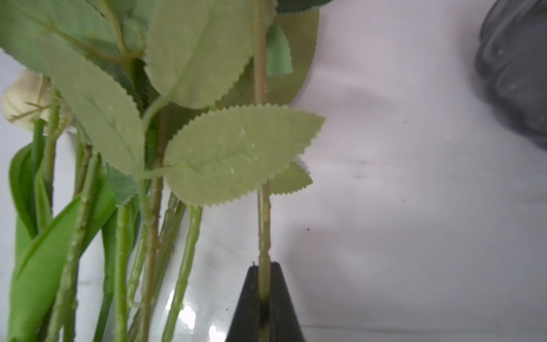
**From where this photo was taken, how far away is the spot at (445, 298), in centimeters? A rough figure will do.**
11

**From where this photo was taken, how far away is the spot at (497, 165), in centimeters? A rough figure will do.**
11

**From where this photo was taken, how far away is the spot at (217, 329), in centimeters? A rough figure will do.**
12

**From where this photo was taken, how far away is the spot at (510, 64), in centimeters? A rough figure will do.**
10

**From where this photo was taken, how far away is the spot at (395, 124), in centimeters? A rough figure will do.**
12

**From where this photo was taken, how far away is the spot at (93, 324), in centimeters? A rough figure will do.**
13

